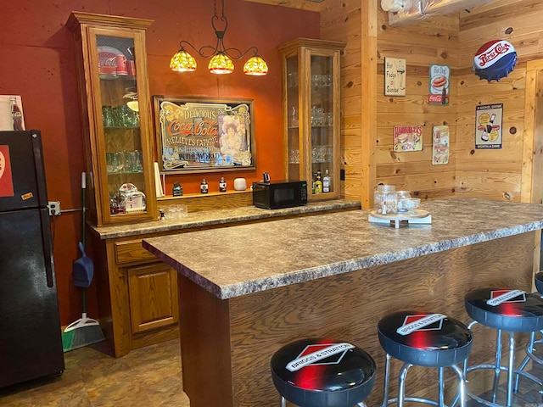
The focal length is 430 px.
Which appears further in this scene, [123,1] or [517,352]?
[123,1]

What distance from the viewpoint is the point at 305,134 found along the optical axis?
3.94 m

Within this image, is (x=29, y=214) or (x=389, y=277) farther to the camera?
(x=29, y=214)

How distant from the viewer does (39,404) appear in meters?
2.54

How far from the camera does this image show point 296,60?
396cm

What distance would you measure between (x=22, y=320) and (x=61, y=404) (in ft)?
1.82

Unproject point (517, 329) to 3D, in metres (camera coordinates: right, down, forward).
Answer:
(1.09, 0.56, 1.89)

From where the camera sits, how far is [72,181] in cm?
331

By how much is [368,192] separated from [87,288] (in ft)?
8.29

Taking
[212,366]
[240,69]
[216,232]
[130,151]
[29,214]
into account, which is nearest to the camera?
[212,366]

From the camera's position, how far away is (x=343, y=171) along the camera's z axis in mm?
4168

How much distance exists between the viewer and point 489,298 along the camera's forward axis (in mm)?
2041

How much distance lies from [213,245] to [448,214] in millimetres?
1360

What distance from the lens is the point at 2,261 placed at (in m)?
2.53

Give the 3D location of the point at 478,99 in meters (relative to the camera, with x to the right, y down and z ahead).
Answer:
(2.05, -1.02, 4.23)

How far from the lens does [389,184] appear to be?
4.08m

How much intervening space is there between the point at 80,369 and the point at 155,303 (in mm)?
648

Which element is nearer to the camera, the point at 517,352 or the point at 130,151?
the point at 517,352

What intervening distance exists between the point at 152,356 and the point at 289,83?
2.65m

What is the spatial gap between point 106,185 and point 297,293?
194 cm

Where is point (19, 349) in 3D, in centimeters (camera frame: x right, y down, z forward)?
(-154, 90, 263)

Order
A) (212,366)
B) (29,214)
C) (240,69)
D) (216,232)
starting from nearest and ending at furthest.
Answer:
(212,366), (216,232), (29,214), (240,69)

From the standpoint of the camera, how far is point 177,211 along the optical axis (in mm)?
3420
